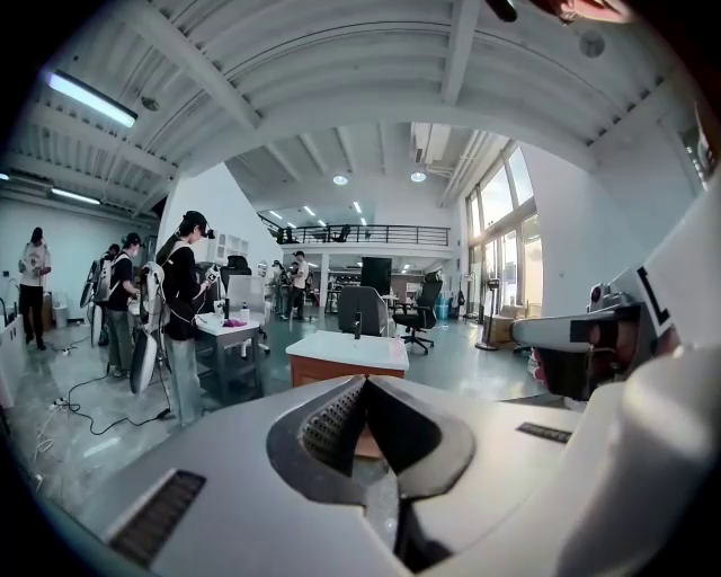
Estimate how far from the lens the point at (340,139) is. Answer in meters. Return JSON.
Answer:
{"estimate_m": 4.71}
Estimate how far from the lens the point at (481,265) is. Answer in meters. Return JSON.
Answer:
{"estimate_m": 4.33}
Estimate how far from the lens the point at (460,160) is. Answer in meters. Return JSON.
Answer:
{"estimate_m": 3.87}
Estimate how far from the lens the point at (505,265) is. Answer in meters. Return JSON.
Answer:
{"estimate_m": 3.29}
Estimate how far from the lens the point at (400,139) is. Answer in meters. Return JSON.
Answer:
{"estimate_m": 4.42}
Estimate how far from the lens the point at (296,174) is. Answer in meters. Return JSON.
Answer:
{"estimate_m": 6.61}
